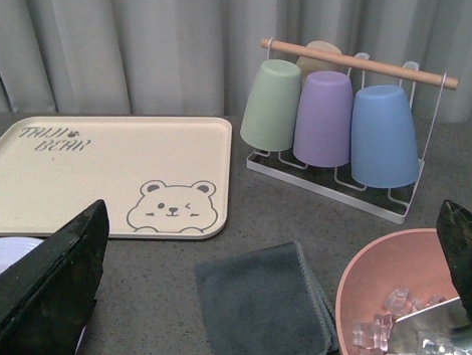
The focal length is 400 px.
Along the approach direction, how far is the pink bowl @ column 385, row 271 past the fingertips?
165 mm
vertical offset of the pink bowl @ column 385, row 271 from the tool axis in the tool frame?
down 224 mm
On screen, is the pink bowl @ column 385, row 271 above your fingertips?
no
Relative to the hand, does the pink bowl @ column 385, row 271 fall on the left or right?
right
